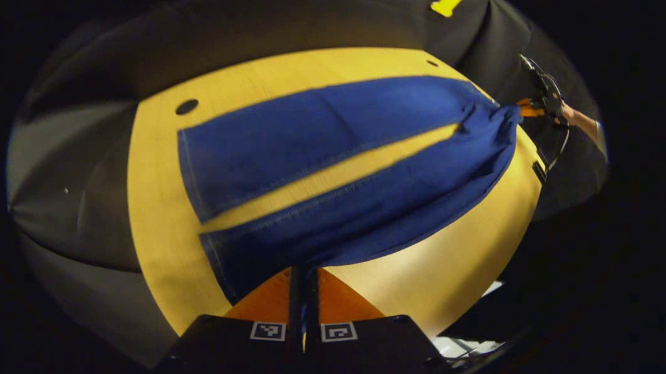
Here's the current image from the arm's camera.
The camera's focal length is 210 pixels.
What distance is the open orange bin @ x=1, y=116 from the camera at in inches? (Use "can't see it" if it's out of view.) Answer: can't see it
I want to know how far the yellow wooden table @ x=162, y=246 is from the camera. (Unit: inches)
(Use "can't see it" if it's out of view.) Answer: Around 7.3 inches.
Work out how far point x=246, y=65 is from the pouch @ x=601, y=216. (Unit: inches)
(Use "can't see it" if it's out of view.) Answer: can't see it
